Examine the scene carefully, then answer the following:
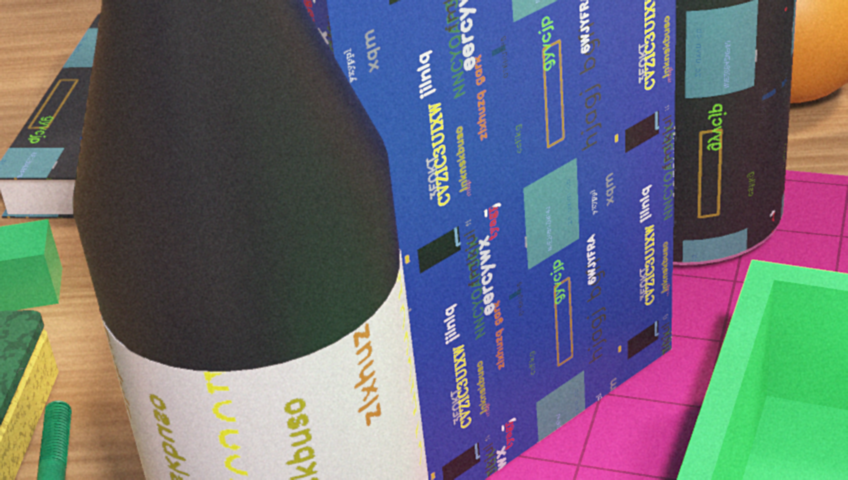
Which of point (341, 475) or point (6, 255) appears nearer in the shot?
point (341, 475)

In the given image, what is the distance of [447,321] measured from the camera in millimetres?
362

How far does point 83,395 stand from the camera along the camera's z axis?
446 mm

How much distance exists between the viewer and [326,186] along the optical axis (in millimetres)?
259

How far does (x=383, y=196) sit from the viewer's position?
0.273m

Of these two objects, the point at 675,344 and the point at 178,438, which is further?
the point at 675,344

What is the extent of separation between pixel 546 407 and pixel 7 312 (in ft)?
0.537

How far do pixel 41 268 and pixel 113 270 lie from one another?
8.75 inches

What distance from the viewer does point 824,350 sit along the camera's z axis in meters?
0.397

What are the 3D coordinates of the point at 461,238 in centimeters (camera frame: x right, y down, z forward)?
(0.9, 0.0, 35.3)

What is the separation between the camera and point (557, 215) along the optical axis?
1.228 ft

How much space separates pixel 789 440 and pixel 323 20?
184mm

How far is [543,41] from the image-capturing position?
0.344 meters

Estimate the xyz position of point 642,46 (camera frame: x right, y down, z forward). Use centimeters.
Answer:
(5.5, -4.8, 37.0)

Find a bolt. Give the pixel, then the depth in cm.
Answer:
[54,441], 41.6 cm

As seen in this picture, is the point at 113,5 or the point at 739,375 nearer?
the point at 113,5

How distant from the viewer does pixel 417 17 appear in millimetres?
314

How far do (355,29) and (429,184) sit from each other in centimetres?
4.8
